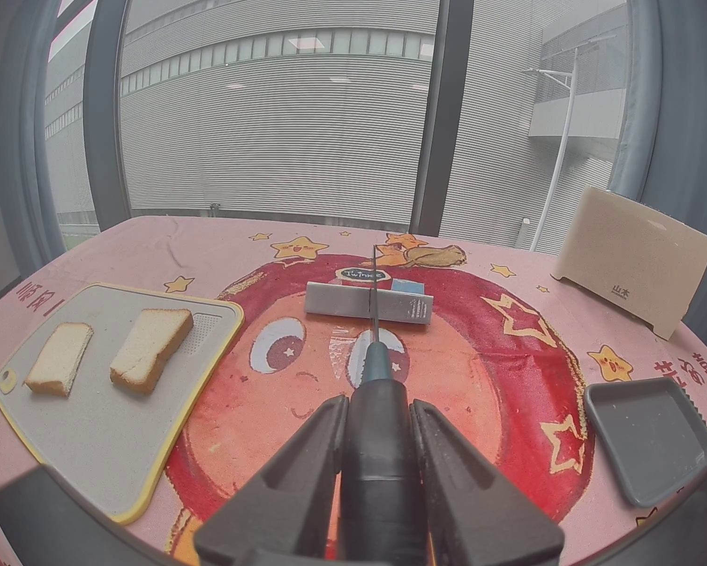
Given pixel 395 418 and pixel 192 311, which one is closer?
pixel 395 418

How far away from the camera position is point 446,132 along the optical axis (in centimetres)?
54.4

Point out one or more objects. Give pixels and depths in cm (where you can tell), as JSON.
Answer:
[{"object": "black knife", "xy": [374, 358], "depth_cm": 9.4}, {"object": "grey plate", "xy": [651, 437]}, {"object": "grey knife block", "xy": [362, 301], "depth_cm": 22.3}, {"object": "cream toaster", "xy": [635, 259]}]

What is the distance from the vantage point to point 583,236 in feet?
0.879

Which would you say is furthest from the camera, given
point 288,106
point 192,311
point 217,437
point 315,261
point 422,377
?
point 288,106

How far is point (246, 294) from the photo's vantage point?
25.4cm

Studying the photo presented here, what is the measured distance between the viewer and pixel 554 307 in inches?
9.84

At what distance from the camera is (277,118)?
2.514 ft

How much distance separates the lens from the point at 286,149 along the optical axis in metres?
0.825

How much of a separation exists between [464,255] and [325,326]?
0.269 m

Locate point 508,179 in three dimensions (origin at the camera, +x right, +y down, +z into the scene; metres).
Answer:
(0.592, -0.403, 0.787)

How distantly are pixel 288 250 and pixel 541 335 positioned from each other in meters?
0.339

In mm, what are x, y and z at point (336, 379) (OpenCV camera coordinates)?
(-13, 69, 170)

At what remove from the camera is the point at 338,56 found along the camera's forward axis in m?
0.633

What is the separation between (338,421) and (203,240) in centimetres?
39.7

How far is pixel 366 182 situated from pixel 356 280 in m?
0.677

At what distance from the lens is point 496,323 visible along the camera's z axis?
0.226m

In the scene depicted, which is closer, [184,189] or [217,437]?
[217,437]
